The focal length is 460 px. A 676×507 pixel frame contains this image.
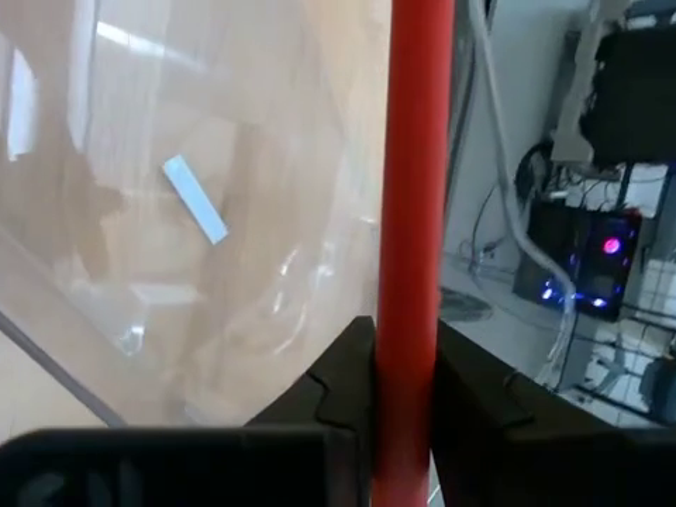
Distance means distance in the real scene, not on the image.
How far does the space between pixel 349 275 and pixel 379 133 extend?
0.266 ft

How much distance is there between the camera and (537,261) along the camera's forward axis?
2.19m

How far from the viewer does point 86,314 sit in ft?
0.56

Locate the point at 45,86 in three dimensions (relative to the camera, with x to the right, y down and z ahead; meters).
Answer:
(-0.094, -0.054, 0.148)

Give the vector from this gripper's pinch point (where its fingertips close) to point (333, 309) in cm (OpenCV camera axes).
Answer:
(-1.5, 1.2, 14.7)

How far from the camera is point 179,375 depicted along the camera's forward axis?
0.661 ft

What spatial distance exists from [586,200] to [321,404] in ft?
7.93

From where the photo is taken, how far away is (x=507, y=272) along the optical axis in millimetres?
2155

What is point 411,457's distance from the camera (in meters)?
0.07

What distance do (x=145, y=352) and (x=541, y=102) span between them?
2.22 meters

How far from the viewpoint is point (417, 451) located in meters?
0.07

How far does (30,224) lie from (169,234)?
0.05 m

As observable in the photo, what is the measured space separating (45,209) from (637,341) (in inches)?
127.20

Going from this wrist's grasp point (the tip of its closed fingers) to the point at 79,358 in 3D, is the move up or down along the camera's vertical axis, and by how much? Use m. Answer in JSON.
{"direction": "down", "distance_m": 0.020}

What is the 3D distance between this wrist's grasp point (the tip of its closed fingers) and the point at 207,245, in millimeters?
115

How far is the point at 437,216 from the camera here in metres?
0.07

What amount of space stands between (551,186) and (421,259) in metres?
2.36

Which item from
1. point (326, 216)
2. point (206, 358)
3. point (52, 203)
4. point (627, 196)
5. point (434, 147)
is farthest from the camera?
point (627, 196)

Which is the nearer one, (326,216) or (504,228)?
(326,216)

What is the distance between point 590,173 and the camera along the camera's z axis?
2101 mm

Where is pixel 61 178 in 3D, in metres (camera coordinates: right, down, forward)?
(-0.095, -0.026, 0.157)

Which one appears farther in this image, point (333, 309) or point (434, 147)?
point (333, 309)

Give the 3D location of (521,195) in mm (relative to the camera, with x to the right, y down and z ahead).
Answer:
(855, -272, 2099)

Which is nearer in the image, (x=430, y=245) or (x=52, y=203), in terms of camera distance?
(x=430, y=245)

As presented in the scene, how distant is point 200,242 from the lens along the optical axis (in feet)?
0.64

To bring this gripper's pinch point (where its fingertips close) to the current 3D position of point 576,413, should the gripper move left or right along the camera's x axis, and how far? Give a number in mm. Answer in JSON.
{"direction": "right", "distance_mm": 20}

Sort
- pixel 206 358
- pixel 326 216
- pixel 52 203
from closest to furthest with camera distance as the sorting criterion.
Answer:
pixel 52 203, pixel 206 358, pixel 326 216
